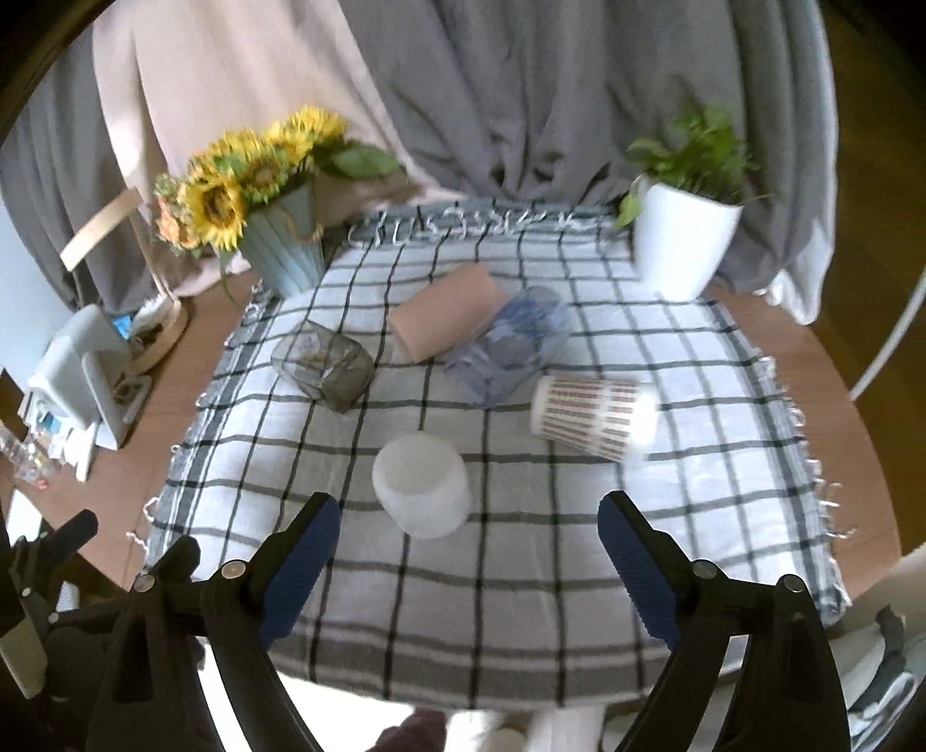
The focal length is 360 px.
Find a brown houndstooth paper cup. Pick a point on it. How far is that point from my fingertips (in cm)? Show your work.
Where the fingertips would meet: pixel (471, 495), depth ≈ 12.9 cm
Brown houndstooth paper cup: pixel (609, 419), depth ≈ 24.3 cm
Forward = object depth − fingertip depth = 24.3 − 12.9 = 11.4 cm
Right of the fingertips ≈ 10.0 cm
Down from the fingertips ≈ -2.1 cm
Distance = √(forward² + right² + down²) = √(11.4² + 10.0² + (-2.1)²) = 15.3 cm
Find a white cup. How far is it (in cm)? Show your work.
Position in the image: (419, 474)
Edges: (380, 500), (465, 472)
Size in the image = √((465 − 380)² + (500 − 472)²) = 89 px
True size ≈ 5.9 cm
Distance = focal length × true size ÷ size in the image = 360 × 5.9 ÷ 89 = 23.9 cm
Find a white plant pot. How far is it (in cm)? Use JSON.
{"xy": [683, 233], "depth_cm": 32.3}
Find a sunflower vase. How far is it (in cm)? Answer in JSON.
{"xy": [281, 239], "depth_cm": 39.8}
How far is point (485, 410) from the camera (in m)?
0.33
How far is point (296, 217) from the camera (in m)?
0.39
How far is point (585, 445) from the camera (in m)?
0.26
